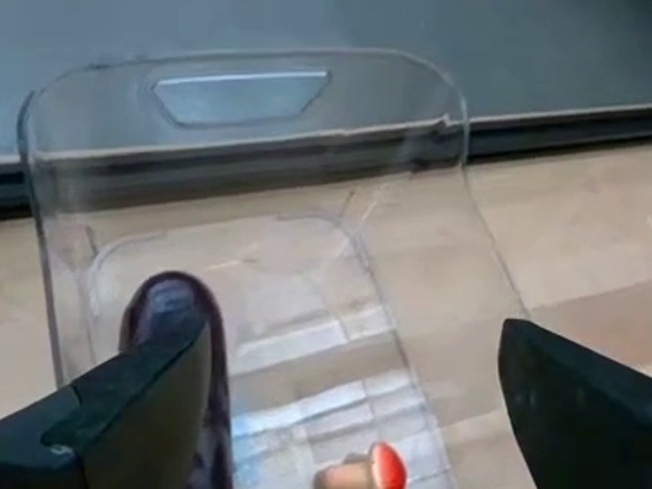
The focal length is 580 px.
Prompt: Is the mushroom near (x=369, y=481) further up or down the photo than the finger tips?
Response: down

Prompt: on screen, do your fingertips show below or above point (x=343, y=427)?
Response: above

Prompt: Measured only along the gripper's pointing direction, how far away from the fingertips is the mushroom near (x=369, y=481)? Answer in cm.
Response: 9.9

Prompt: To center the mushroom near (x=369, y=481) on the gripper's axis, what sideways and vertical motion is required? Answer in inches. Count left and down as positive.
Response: (-0.8, 4.7)

